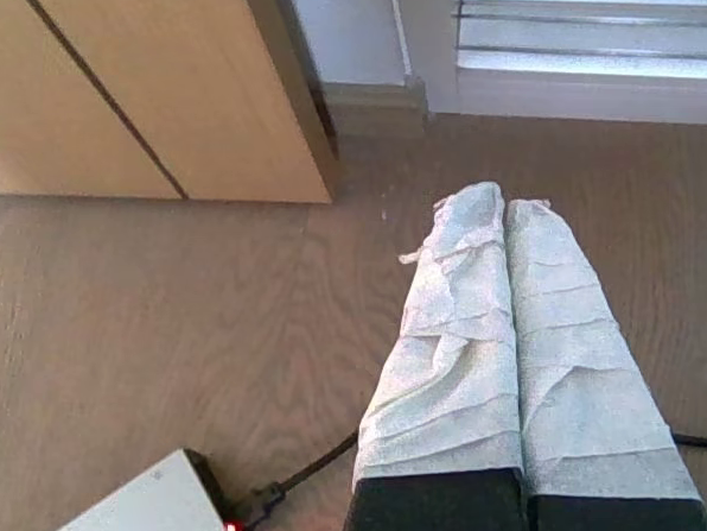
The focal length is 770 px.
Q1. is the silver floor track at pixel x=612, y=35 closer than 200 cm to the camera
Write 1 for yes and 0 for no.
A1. 1

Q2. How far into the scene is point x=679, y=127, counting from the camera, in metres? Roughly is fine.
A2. Approx. 0.81 m.

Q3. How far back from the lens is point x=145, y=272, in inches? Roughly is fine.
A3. Approx. 33 in.

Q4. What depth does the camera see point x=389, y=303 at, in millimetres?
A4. Approx. 771 mm.

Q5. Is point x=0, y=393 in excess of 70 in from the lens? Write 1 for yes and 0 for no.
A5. 0

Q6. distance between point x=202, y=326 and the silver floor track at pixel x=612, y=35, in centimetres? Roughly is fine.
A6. Approx. 52 cm.

